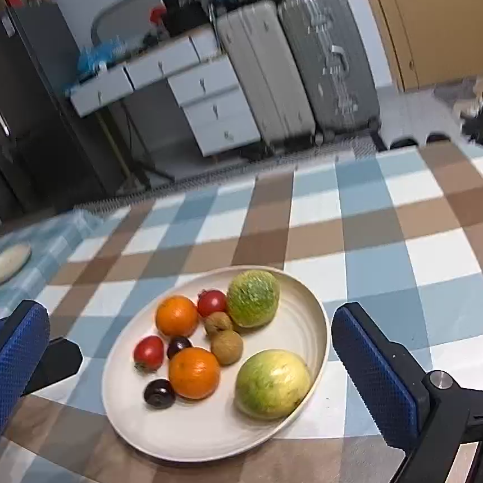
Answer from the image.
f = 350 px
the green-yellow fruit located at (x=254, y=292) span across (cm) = 4.4
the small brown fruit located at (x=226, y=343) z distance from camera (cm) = 26.0
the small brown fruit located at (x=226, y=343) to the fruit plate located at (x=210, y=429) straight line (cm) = 7.1
